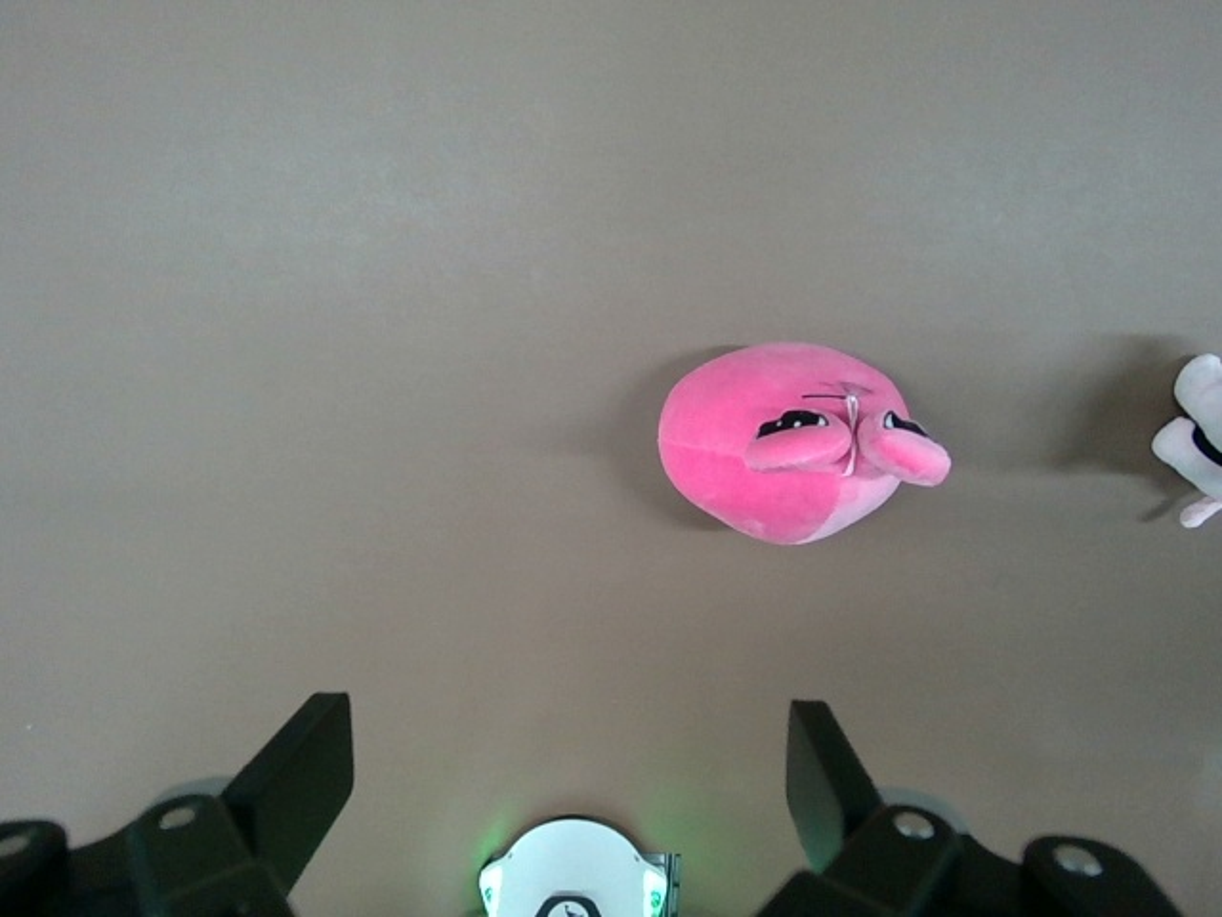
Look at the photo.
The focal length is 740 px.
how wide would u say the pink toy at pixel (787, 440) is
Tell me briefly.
Approximately 6.7 inches.
